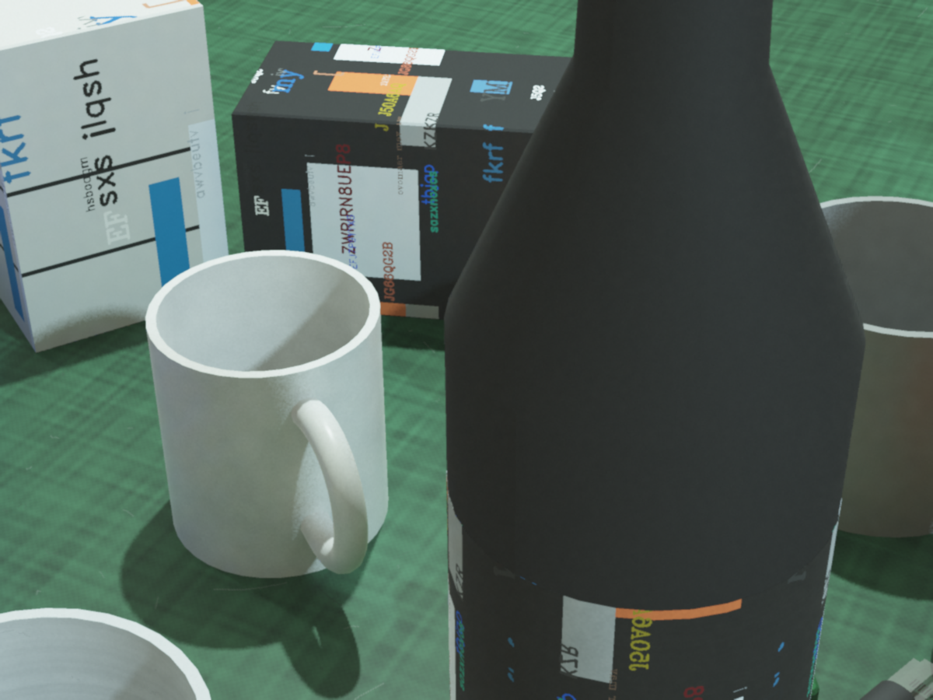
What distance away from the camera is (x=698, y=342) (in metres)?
0.27

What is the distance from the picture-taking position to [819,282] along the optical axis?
0.28 metres

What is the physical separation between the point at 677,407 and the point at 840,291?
3.9 cm

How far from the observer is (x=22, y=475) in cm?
56.1

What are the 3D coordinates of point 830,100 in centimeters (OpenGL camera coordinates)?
(17.6, 12.0, -79.5)

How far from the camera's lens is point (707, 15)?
0.25m

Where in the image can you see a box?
[385, 157]

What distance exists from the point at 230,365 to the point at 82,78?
117mm

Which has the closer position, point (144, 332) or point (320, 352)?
point (320, 352)

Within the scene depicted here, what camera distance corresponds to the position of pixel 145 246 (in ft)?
2.04

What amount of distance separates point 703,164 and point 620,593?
0.08m

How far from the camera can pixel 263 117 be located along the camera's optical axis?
59.9 cm

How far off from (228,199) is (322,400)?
0.833 ft

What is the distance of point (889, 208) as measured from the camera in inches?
21.95

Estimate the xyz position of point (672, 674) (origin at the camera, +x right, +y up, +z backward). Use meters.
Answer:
(0.037, -0.059, -0.298)

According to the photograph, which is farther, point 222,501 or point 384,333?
point 384,333

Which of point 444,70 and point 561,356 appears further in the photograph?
point 444,70

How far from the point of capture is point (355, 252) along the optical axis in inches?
24.66
